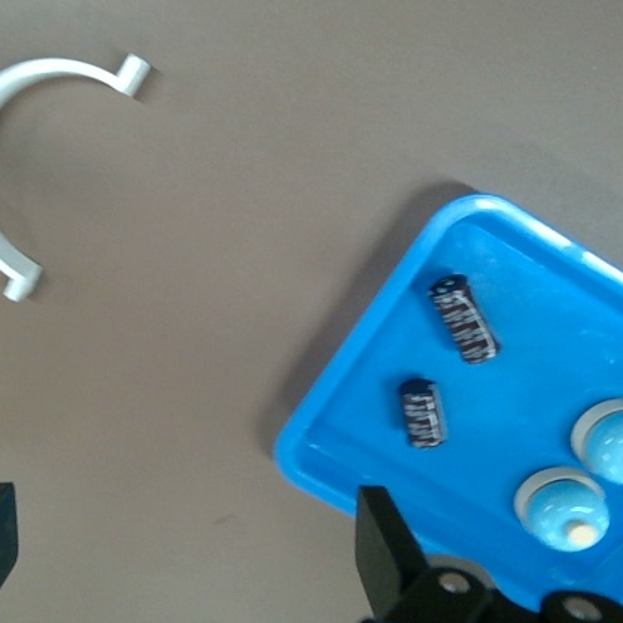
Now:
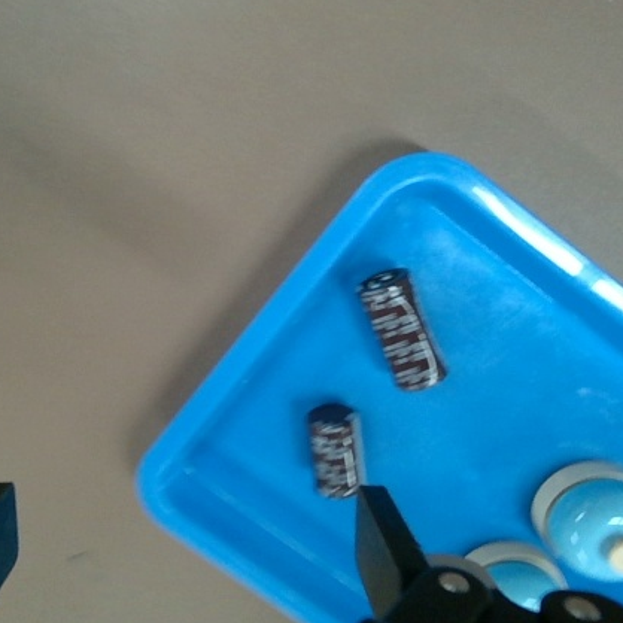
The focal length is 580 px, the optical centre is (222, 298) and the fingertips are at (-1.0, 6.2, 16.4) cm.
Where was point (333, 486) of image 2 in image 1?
[423, 440]
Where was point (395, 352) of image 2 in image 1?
[462, 337]
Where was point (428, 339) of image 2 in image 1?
[485, 324]
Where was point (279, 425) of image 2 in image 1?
[376, 399]
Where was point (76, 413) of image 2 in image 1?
[216, 411]
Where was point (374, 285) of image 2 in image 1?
[442, 290]
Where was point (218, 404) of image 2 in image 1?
[335, 390]
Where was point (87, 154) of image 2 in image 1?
[213, 216]
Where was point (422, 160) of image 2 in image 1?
[471, 200]
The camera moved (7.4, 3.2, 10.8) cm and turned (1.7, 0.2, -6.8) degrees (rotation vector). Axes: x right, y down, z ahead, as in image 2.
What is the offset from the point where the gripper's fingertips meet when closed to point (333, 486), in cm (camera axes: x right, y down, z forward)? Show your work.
Same point in image 1: (423, 440)
Lens distortion: small
Without the rotation = (423, 440) rotated by (-1.7, -0.2, 6.8) degrees = (403, 481)
Disparity in x = 403 - 333 = 70 px
Pixels from centre = 403 - 222 = 181 px
Depth = (focal length * move right - pixels from centre * move ahead) / disparity = (580 * 7.4 - 181 * 10.8) / 70 = (4292 - 1954.8) / 70 = 2337.2 / 70 = 33.4 cm
Right of the camera = (x - centre x) * depth / focal length = (333 - 222) * 33.4 / 580 = 6.4 cm
Down from the camera = (y - centre y) * depth / focal length = (486 - 298) * 33.4 / 580 = 10.8 cm
From the fingertips = (right, down, depth) - fingertips = (6.4, 10.8, 33.4) - (-1.0, 6.2, 16.4) = (7.4, 4.6, 17.0) cm
Between the fingers? no
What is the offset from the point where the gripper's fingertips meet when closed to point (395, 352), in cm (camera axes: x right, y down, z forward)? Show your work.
Same point in image 1: (462, 337)
Lens distortion: small
Without the rotation = (462, 337) rotated by (-1.7, -0.2, 6.8) degrees = (453, 382)
Disparity in x = 453 - 395 = 58 px
Pixels from centre = 453 - 222 = 231 px
Depth = (focal length * move right - pixels from centre * move ahead) / disparity = (580 * 7.4 - 231 * 10.8) / 58 = (4292 - 2494.8) / 58 = 1797.2 / 58 = 31.0 cm
Right of the camera = (x - centre x) * depth / focal length = (395 - 222) * 31.0 / 580 = 9.2 cm
Down from the camera = (y - centre y) * depth / focal length = (352 - 298) * 31.0 / 580 = 2.9 cm
From the fingertips = (right, down, depth) - fingertips = (9.2, 2.9, 31.0) - (-1.0, 6.2, 16.4) = (10.2, -3.3, 14.6) cm
Between the fingers? no
